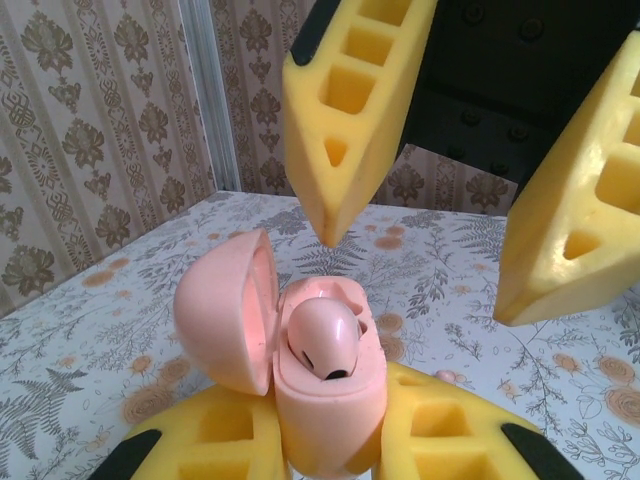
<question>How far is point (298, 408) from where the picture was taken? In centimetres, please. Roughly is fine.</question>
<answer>6 cm</answer>
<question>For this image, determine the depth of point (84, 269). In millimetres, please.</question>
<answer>603 mm</answer>
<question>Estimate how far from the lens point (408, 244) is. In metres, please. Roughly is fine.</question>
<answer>0.56 m</answer>
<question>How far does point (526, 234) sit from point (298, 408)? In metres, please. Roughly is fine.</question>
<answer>0.06 m</answer>
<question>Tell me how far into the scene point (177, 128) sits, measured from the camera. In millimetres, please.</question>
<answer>746 mm</answer>
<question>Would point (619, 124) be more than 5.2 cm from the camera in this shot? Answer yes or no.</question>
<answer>yes</answer>
